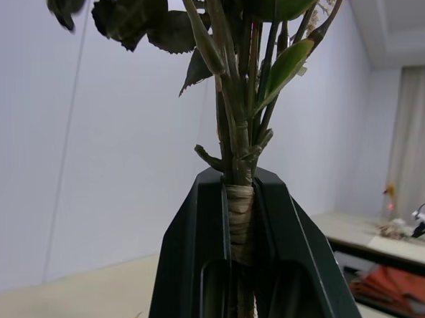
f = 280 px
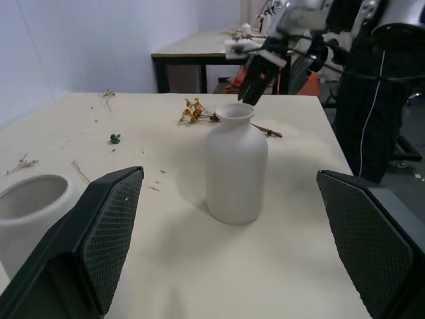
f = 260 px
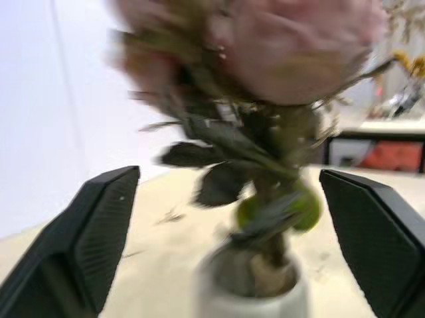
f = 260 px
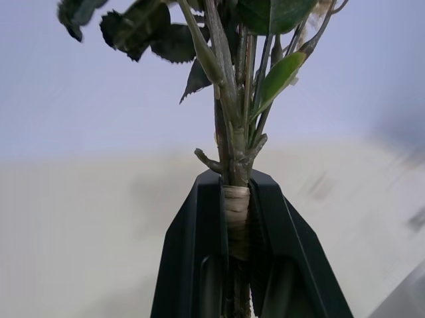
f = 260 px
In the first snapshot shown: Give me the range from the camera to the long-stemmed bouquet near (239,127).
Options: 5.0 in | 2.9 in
2.9 in
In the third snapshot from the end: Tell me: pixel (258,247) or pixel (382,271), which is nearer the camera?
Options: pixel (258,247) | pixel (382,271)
pixel (382,271)
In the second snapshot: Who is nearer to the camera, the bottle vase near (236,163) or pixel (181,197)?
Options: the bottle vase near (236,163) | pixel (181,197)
the bottle vase near (236,163)
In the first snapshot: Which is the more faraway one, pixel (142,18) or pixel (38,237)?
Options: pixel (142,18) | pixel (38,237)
pixel (38,237)
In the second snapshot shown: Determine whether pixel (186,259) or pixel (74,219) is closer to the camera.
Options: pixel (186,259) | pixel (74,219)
pixel (74,219)
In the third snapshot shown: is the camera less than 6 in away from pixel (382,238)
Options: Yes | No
Yes
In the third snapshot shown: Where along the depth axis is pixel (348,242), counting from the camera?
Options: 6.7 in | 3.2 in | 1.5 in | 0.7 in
3.2 in
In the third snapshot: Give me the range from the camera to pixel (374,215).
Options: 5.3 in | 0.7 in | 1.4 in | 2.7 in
2.7 in
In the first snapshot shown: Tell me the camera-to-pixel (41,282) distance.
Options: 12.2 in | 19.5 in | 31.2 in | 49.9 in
19.5 in
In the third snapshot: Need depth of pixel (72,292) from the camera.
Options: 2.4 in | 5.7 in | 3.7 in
2.4 in
